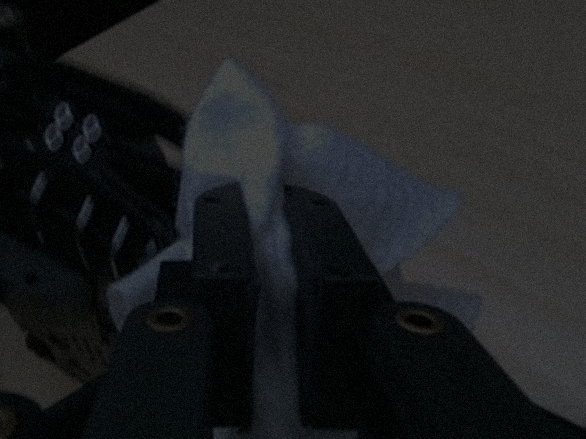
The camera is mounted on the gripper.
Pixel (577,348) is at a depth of 0.215 m.
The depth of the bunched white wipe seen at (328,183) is 0.111 m.
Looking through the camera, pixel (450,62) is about 0.355 m away.
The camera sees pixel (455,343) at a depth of 0.067 m.
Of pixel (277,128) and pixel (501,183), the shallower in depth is pixel (277,128).
